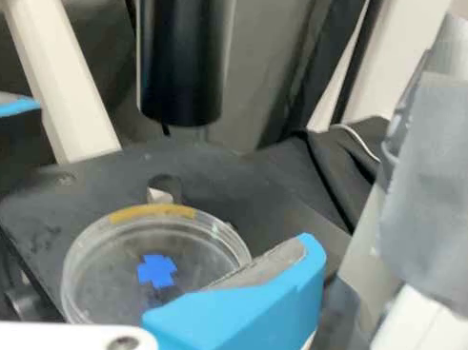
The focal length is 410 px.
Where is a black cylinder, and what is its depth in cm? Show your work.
Position in the image: (187, 15)
Opposite edges: (137, 46), (228, 57)
Apparent size = sqrt((228 - 137)**2 + (57 - 46)**2) = 92 px
Real size ~ 4.5 cm
Depth = focal length * real size / apparent size = 410 * 4.5 / 92 = 20.1 cm
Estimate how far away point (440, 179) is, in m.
0.10
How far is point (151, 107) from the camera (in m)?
0.22
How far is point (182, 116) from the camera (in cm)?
21.7
